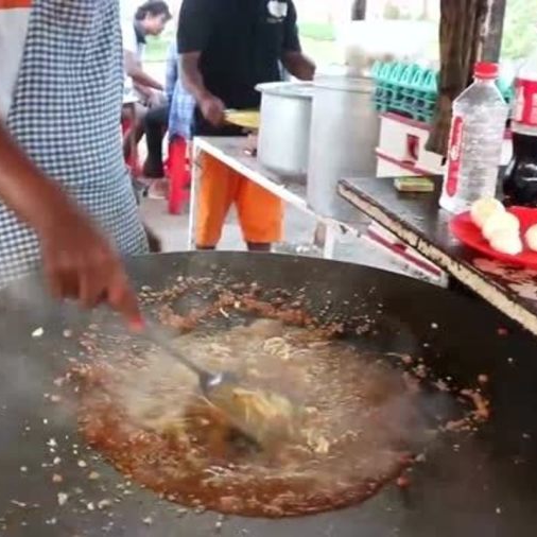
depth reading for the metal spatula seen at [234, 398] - 1.38 m
